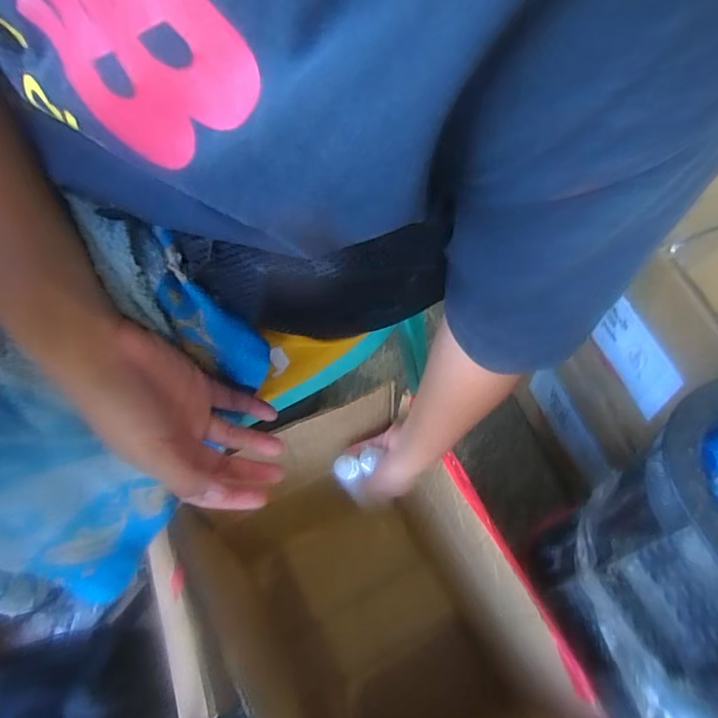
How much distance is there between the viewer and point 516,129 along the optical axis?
0.169 meters

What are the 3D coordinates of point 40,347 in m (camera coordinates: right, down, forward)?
(-0.172, -0.002, 0.290)

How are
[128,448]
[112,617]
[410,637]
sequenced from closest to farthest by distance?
1. [128,448]
2. [112,617]
3. [410,637]

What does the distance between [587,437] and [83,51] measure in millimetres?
684

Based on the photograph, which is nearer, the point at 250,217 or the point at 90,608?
the point at 250,217

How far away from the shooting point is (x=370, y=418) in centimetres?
58.6

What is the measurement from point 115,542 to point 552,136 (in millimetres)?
427

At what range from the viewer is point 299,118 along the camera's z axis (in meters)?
0.180

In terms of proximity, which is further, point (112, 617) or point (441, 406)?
point (112, 617)

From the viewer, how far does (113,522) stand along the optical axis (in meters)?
0.410

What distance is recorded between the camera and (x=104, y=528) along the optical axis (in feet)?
1.343

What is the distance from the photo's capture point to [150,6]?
0.629ft

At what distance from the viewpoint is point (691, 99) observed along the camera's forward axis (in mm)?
148

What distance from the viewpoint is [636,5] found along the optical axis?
13.1cm

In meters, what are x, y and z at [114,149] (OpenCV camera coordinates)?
(-0.111, -0.092, 0.255)

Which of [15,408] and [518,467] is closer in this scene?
[15,408]

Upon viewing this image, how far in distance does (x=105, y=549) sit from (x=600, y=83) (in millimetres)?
449

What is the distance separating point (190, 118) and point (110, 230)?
0.134 m

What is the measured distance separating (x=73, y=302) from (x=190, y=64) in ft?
0.514

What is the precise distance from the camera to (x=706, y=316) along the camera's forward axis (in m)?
0.462

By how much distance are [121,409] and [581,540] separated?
1.100 feet

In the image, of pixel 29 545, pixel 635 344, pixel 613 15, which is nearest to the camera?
pixel 613 15

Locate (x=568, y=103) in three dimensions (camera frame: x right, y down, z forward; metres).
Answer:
(0.059, -0.070, 0.154)
